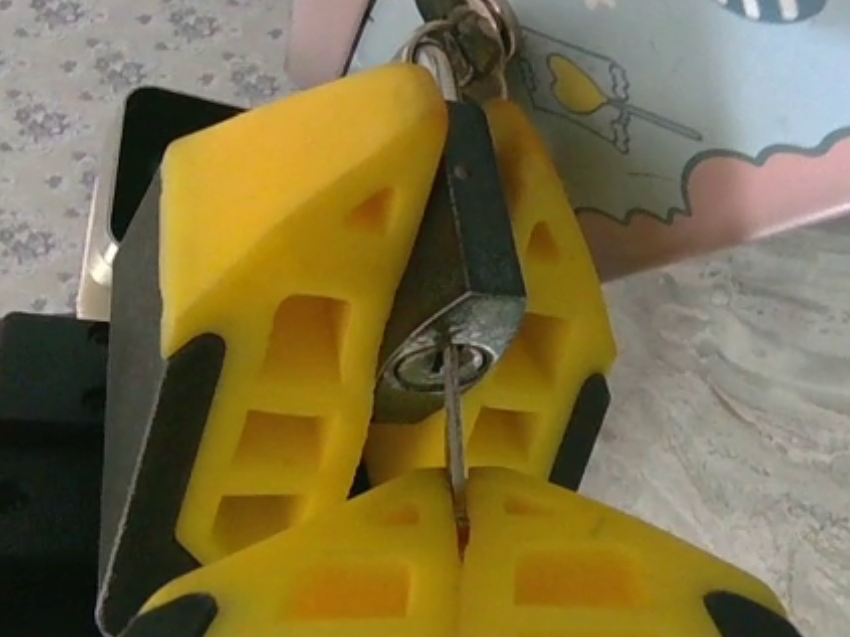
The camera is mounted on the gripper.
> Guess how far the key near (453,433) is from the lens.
About 8.6 cm
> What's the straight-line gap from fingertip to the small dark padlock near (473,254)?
About 3.3 cm
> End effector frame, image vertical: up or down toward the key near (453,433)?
Up
